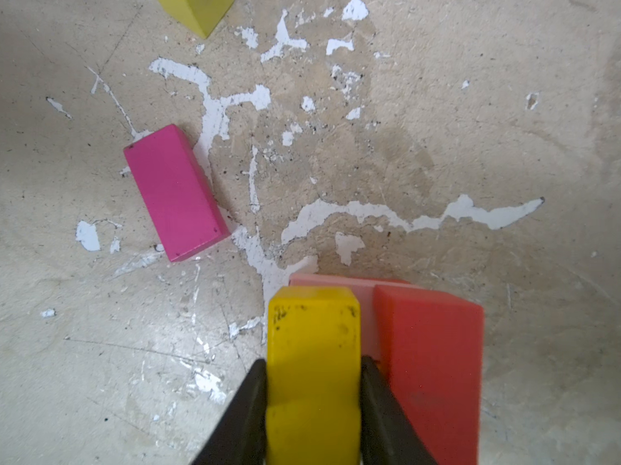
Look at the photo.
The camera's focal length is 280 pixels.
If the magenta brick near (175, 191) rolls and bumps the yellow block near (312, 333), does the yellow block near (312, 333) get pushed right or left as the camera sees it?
right
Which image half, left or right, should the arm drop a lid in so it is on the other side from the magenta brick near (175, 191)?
right
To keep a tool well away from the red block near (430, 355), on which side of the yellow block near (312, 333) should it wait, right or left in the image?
left
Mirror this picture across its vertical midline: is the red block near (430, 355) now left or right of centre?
left
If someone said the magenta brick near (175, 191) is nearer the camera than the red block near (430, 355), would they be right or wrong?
wrong
